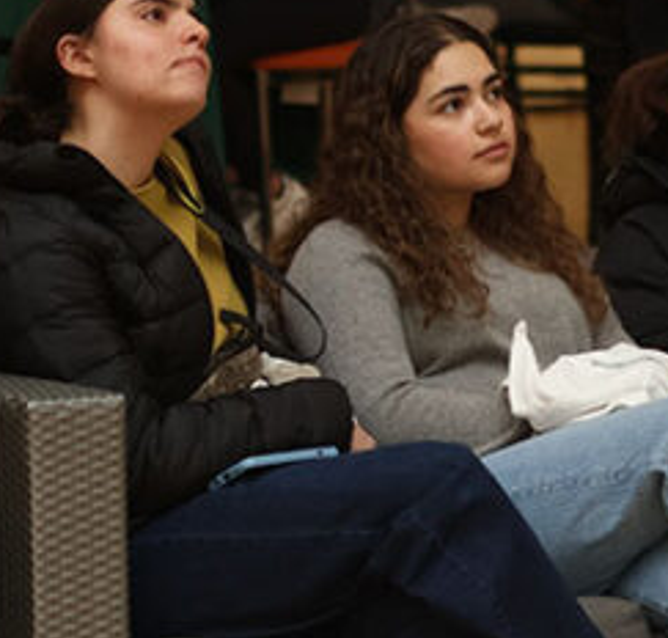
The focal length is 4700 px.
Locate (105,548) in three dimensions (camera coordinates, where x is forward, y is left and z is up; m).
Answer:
(4.55, 0.22, -0.22)

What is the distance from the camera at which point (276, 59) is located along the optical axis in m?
11.1

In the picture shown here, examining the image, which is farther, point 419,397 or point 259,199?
point 259,199

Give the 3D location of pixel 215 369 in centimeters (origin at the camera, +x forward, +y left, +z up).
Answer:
(511, 13, -6)

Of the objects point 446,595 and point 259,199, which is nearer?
point 446,595

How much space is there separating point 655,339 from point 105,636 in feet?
4.05

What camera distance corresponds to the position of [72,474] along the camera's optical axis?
450cm

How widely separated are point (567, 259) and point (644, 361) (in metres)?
0.34

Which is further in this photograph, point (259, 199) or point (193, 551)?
point (259, 199)

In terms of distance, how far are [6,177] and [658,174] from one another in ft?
3.70

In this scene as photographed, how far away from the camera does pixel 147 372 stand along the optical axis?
16.1 feet

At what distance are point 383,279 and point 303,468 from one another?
2.04ft

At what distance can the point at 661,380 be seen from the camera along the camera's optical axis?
17.2 feet

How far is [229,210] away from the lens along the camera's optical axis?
17.4 ft

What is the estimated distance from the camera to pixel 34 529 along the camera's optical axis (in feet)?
14.8

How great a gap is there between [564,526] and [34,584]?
0.72 meters

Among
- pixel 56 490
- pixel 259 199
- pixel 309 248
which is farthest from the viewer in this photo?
pixel 259 199

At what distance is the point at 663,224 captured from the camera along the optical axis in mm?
5704

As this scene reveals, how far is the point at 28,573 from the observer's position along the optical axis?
178 inches

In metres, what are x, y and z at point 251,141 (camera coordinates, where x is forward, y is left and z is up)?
(11.39, 0.20, 0.43)

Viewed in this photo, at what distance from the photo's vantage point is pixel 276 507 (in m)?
4.72

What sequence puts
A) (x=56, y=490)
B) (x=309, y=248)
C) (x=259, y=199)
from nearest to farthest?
(x=56, y=490), (x=309, y=248), (x=259, y=199)

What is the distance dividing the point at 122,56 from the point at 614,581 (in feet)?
2.54
